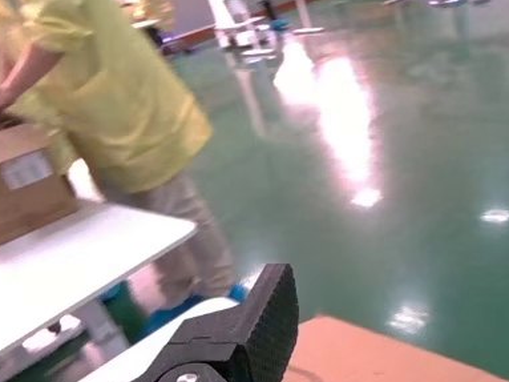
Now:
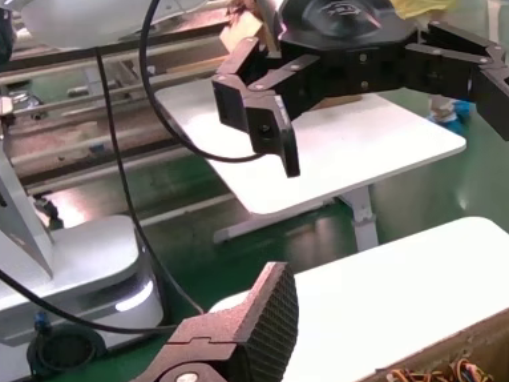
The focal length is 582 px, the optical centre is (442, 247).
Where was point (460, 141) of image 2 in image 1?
[191, 227]
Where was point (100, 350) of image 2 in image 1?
out of view
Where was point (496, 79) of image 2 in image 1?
moved
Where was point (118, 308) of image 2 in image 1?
out of view
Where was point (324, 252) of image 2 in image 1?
hidden
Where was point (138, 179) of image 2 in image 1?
out of view
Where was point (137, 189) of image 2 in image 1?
out of view
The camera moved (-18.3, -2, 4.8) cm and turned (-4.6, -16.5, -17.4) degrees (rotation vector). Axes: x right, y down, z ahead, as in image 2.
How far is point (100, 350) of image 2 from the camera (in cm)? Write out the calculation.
Match in image 1: out of view, so can't triangulate
Estimated depth: about 157.2 cm
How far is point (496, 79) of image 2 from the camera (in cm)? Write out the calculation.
Match in image 1: it moved, so can't triangulate
Estimated depth: about 28.1 cm
